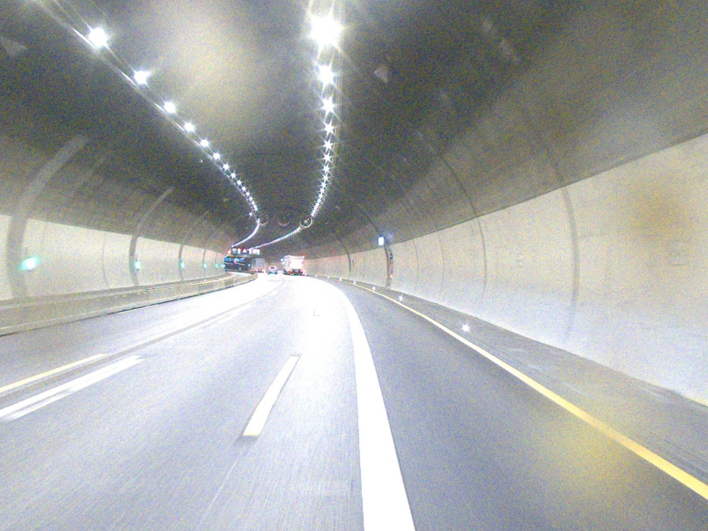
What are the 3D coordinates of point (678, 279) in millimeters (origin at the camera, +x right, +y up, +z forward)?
(4311, -177, 11007)

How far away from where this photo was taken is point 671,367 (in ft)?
34.9

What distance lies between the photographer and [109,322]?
2267cm

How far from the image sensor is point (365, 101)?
27877mm

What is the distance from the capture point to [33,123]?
2793 cm

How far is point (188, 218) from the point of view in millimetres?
66568

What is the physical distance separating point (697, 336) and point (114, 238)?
135ft

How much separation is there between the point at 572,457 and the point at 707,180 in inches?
181

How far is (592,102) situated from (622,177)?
3.92ft

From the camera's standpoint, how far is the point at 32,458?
22.1 ft

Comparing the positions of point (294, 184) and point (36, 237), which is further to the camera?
point (294, 184)

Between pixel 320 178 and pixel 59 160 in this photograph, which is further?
pixel 320 178

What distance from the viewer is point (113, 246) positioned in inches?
1858

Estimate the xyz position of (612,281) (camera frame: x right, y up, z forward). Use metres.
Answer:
(4.30, -0.26, 13.79)

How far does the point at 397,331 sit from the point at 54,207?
68.2ft

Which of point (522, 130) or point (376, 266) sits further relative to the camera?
point (376, 266)

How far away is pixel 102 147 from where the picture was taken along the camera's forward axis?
34.8 meters

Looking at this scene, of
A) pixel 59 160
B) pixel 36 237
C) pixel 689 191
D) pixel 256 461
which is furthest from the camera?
pixel 36 237

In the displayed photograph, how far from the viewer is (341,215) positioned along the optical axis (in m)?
79.9

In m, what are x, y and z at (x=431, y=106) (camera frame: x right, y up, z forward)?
(2.06, 4.01, 22.06)

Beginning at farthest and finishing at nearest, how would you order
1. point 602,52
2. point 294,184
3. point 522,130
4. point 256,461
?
point 294,184 > point 522,130 > point 602,52 > point 256,461

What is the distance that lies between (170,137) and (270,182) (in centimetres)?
3016

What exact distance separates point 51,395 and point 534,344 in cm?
965
